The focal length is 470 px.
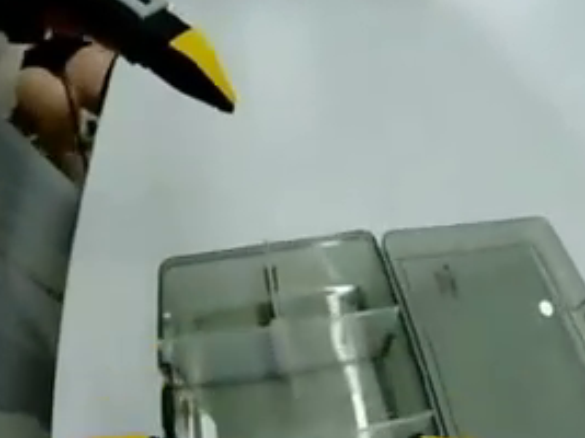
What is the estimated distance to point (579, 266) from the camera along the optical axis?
0.279 meters

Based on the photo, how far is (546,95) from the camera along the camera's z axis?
425 mm

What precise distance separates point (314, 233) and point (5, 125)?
24.2cm

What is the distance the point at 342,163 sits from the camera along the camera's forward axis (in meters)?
0.358

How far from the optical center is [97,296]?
0.282m

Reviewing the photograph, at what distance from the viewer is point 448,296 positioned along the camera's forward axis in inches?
9.43

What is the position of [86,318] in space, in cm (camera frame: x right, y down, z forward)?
(-13.1, 6.3, 27.0)

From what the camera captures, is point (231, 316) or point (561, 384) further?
point (231, 316)

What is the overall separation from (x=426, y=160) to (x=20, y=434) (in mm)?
347

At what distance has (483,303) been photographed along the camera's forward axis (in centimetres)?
23.7

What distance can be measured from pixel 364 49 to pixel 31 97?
886 mm

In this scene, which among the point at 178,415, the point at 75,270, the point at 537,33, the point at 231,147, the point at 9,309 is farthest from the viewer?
the point at 537,33

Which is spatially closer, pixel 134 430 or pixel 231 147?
pixel 134 430

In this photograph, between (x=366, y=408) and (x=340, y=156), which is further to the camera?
(x=340, y=156)

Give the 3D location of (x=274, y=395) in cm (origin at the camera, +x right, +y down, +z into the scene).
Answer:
(-0.9, 9.4, 23.4)

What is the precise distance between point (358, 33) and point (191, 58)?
1.163ft

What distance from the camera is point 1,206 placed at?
283mm

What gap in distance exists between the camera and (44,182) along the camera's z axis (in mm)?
323

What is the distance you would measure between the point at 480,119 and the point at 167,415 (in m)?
0.356

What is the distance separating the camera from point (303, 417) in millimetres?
224

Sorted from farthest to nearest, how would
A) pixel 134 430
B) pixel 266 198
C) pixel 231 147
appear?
pixel 231 147, pixel 266 198, pixel 134 430

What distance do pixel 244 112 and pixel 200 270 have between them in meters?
0.209

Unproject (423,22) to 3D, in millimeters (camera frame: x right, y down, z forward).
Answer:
(168, -252, 539)
